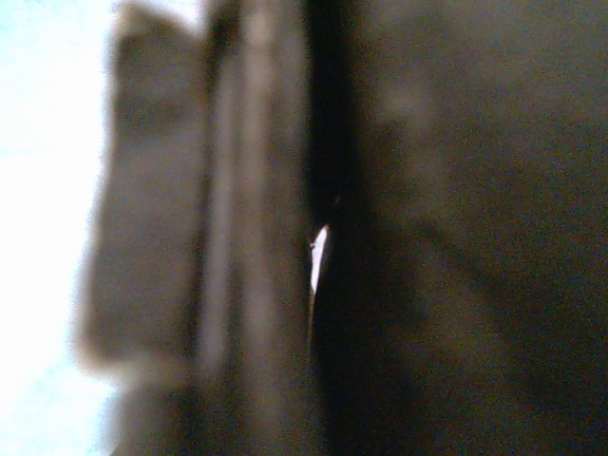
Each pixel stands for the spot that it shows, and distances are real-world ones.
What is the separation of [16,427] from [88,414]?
46 millimetres

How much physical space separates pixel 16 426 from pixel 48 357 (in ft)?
0.17

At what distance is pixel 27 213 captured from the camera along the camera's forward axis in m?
0.26

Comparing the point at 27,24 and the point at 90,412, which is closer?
the point at 27,24

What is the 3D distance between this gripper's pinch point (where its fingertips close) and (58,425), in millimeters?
287

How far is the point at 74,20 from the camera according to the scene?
0.858 ft

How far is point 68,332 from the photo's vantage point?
0.28m

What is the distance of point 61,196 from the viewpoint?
268 mm

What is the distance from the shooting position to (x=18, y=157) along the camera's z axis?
0.843 feet

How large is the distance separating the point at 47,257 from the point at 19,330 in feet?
0.18

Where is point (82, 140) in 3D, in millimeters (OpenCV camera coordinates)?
(-158, -65, 270)

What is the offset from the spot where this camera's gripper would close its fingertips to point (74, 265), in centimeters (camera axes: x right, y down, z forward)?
(-16.7, -0.8, 18.3)

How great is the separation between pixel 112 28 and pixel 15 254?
176 mm

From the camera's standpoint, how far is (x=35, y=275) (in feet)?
0.88

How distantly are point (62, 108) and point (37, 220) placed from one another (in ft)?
0.27

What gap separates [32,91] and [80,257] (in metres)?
0.12

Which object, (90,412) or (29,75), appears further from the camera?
(90,412)

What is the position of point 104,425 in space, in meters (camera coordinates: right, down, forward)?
(-0.154, 0.155, 0.293)

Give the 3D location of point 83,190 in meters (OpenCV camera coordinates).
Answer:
(-0.159, -0.029, 0.273)

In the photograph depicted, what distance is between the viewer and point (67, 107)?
0.27 meters

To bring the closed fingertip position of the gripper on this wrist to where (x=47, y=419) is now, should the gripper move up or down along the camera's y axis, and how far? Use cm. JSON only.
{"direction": "down", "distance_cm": 10.8}

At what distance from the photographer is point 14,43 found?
250 millimetres

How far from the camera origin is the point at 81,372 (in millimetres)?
284
